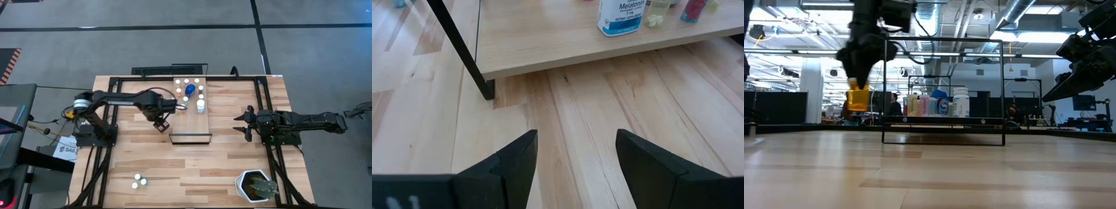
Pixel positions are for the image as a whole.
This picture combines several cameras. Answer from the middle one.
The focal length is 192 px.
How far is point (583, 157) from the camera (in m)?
0.199
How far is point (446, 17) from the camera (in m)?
0.163
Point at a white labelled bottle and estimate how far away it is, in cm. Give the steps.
Position in the image: (621, 16)
Edges: (597, 18), (641, 18)
Size in pixels = 641 − 597 = 44 px
Actual size ≈ 5.3 cm
Depth = focal length × actual size ÷ size in pixels = 192 × 5.3 ÷ 44 = 23.1 cm
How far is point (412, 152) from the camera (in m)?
0.208
